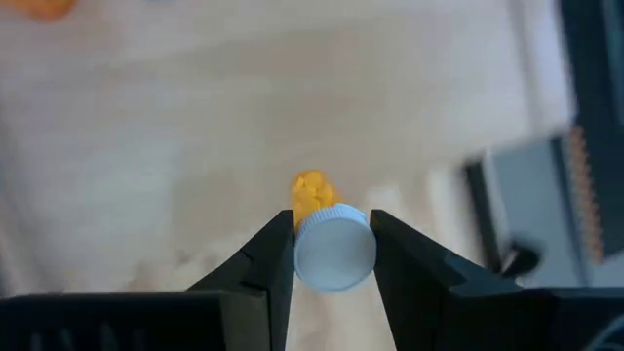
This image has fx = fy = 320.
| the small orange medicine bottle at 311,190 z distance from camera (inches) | 4.8 |
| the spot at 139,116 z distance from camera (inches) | 7.5 |
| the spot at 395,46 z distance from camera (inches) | 8.9 |
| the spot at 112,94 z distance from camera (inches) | 7.4 |
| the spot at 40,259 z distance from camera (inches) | 7.3 |
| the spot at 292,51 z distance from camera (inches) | 8.2 |
